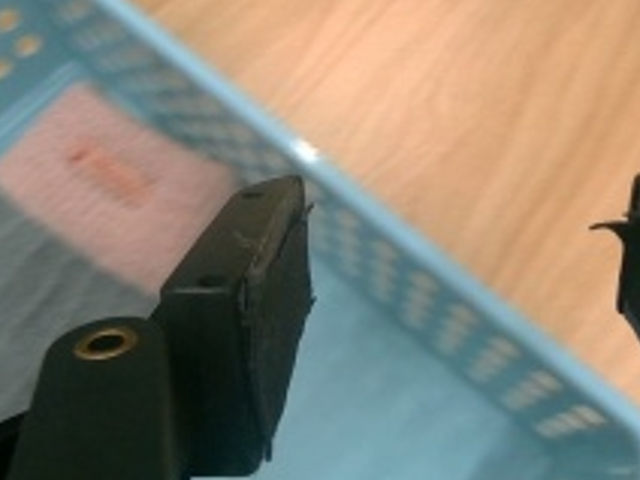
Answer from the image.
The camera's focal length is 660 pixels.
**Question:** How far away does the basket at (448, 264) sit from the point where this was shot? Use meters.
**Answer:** 0.178 meters.

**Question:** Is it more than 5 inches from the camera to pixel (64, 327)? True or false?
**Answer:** True.

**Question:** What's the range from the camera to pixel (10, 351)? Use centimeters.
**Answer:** 23.9 centimeters.

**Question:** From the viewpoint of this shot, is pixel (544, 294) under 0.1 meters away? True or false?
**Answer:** False.

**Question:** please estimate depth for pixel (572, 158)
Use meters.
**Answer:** 0.273 meters.

